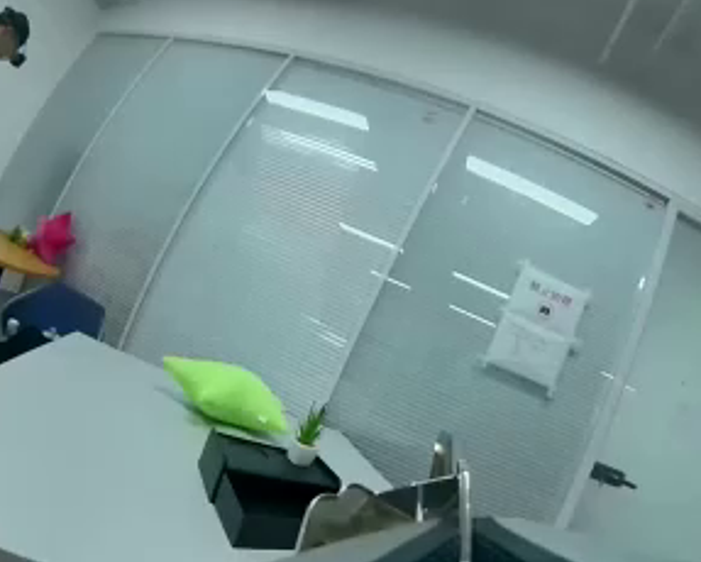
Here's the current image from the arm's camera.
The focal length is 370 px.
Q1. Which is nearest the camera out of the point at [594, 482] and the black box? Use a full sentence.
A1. For the point at [594, 482] versus the black box, closer to the camera is the black box.

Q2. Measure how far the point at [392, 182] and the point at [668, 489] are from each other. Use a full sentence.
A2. distance from the point at [392, 182] to the point at [668, 489] is roughly 184.4 centimetres

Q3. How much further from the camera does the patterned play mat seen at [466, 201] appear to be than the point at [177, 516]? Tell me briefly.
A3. This photo doesn't show any patterned play mat.

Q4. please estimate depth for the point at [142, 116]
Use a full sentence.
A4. The point at [142, 116] has a depth from the camera of 219.4 centimetres.

